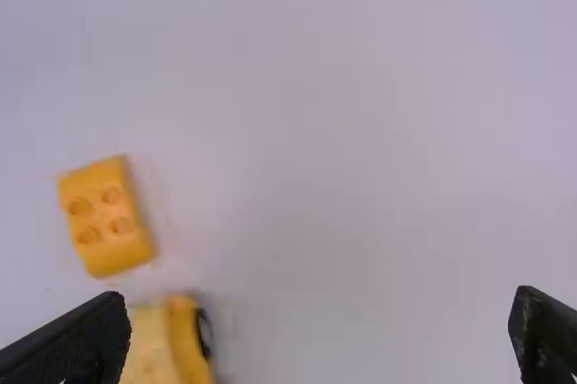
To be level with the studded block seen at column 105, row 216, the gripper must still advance 9.3 cm.
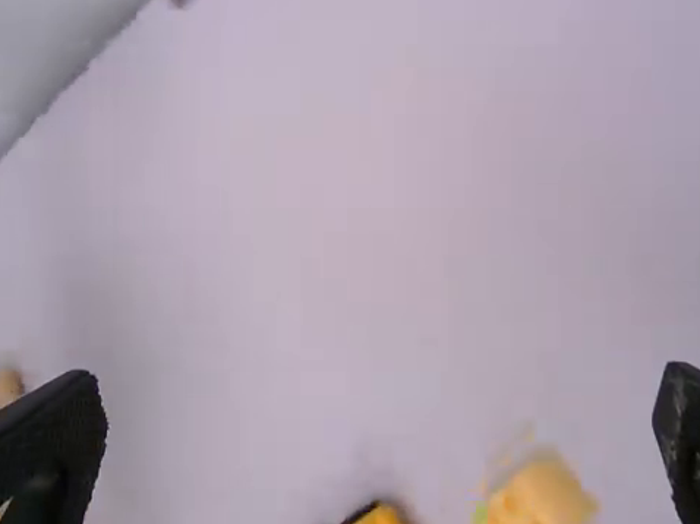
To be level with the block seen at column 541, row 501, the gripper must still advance 11.1 cm.
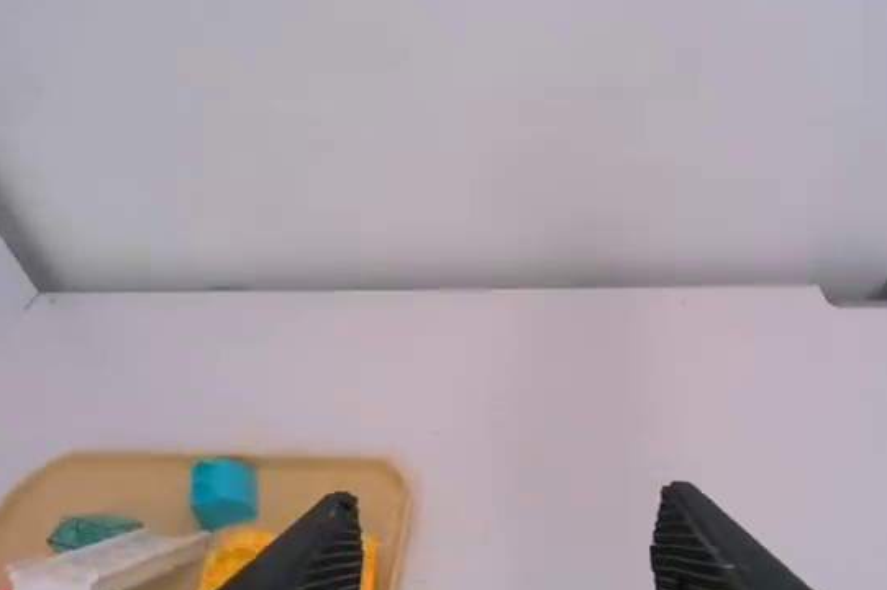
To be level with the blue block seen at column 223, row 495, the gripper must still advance 22.3 cm.
